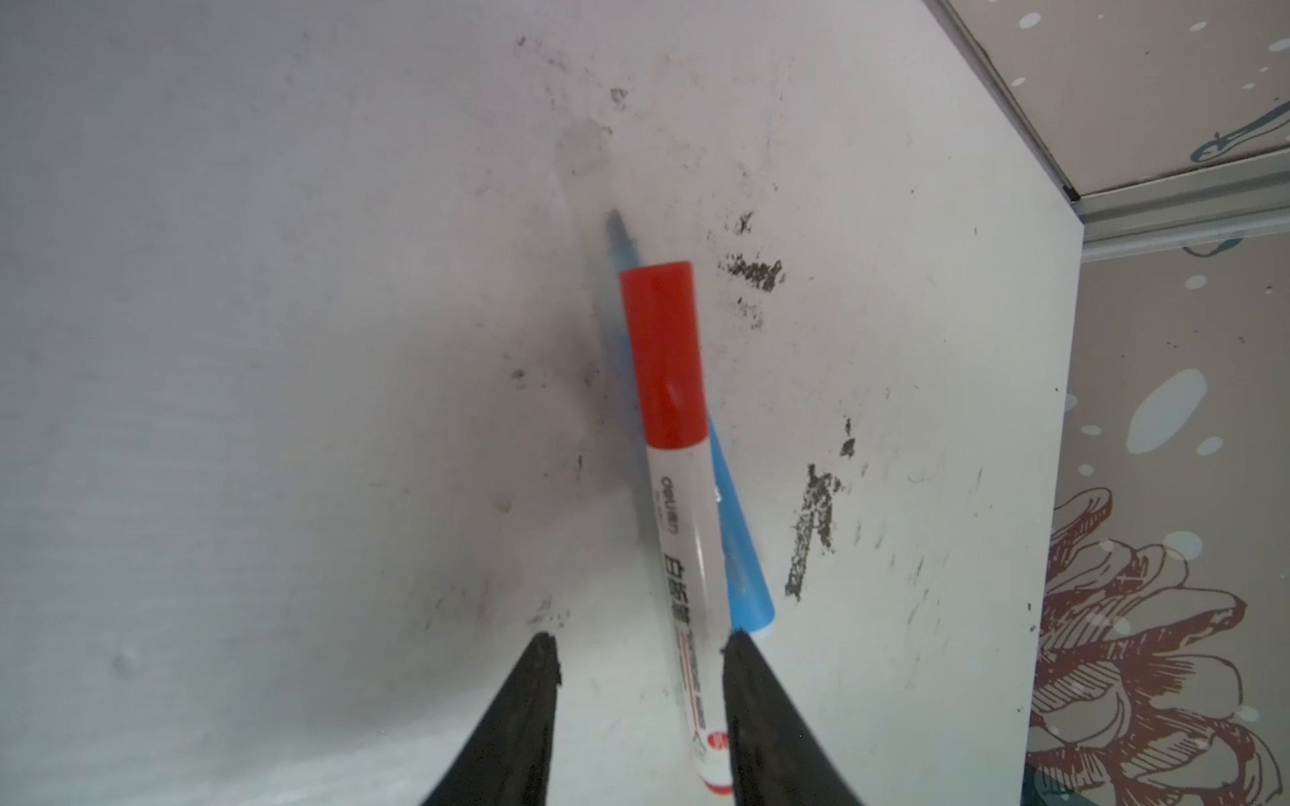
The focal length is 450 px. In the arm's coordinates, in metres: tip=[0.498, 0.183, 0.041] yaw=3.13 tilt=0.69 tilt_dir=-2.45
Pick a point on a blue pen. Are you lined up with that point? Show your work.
Blue pen: pixel (740, 551)
Where the gripper would land if it went straight down: (579, 599)
Gap right in the picture: about 0.047 m
Gap up in the picture: about 0.006 m
Picture right, in the arm's axes = (cos(yaw), sin(yaw)) = (cos(3.13), sin(3.13)) = (-1.000, 0.012)
Picture up, in the arm's axes = (-sin(yaw), cos(yaw)) = (-0.012, -1.000)
Move = gap right * picture right + gap up * picture up = 0.047 * (-1.000, 0.012) + 0.006 * (-0.012, -1.000) = (-0.047, -0.005) m
Target = tip + move = (0.498, 0.183) + (-0.047, -0.005) = (0.451, 0.178) m
Distance to move = sqrt((-0.047)^2 + (-0.005)^2) = 0.047 m
Lined up (within 0.02 m)? 0.047 >= 0.02, so no
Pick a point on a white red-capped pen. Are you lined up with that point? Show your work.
White red-capped pen: pixel (680, 529)
Where the gripper would land if it went straight down: (579, 599)
Gap right in the picture: about 0.020 m
Gap up in the picture: about 0.019 m
Picture right, in the arm's axes = (cos(yaw), sin(yaw)) = (cos(3.13), sin(3.13)) = (-1.000, 0.012)
Picture up, in the arm's axes = (-sin(yaw), cos(yaw)) = (-0.012, -1.000)
Move = gap right * picture right + gap up * picture up = 0.020 * (-1.000, 0.012) + 0.019 * (-0.012, -1.000) = (-0.020, -0.019) m
Target = tip + move = (0.498, 0.183) + (-0.020, -0.019) = (0.478, 0.164) m
Distance to move = sqrt((-0.020)^2 + (-0.019)^2) = 0.028 m
Lined up (within 0.02 m)? 0.028 >= 0.02, so no
